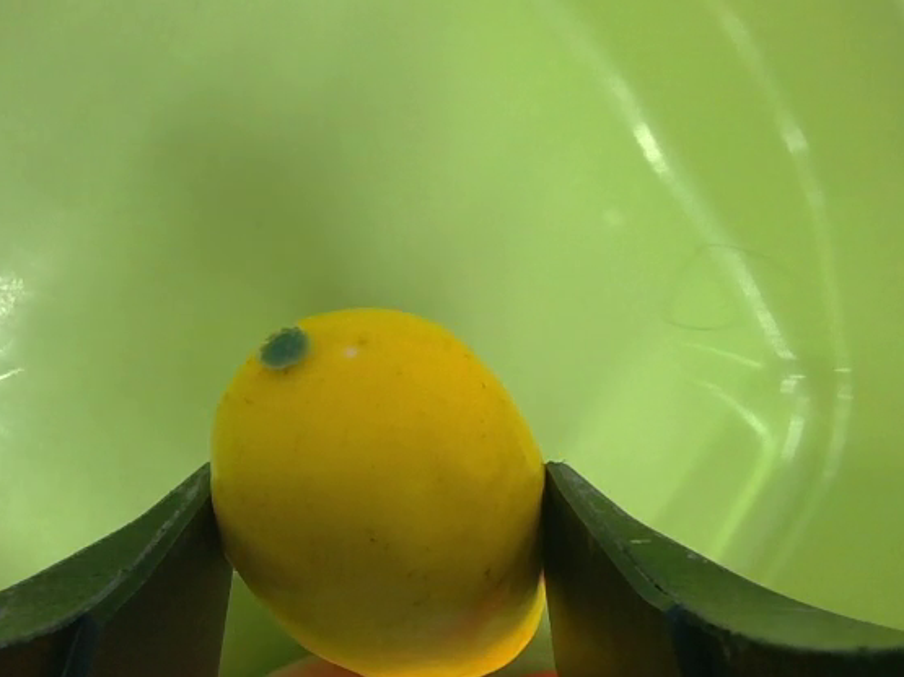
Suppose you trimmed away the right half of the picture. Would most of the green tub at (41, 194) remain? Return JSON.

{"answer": "yes"}

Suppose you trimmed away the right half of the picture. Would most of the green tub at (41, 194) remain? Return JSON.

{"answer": "yes"}

